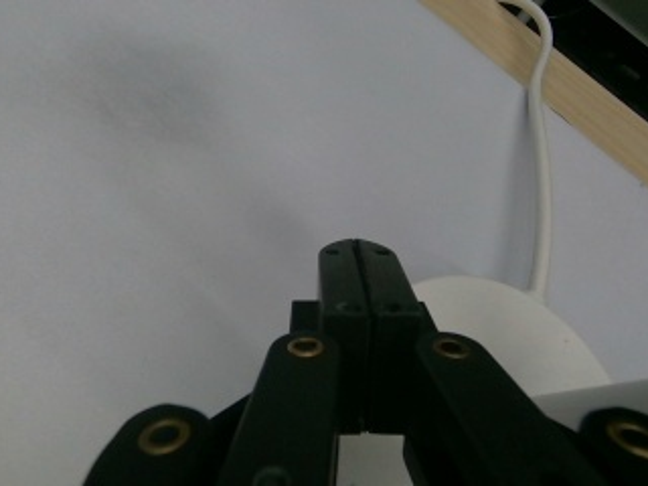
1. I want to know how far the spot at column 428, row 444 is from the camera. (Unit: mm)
Estimated at 65 mm.
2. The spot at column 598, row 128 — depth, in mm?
Roughly 251 mm.
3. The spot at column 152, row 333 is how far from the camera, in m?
Around 0.134 m.
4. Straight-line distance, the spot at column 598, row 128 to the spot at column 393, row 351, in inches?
Estimated: 9.4 in.
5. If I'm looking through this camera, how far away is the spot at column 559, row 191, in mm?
Roughly 215 mm from the viewpoint.
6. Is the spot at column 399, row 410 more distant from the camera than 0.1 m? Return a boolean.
False
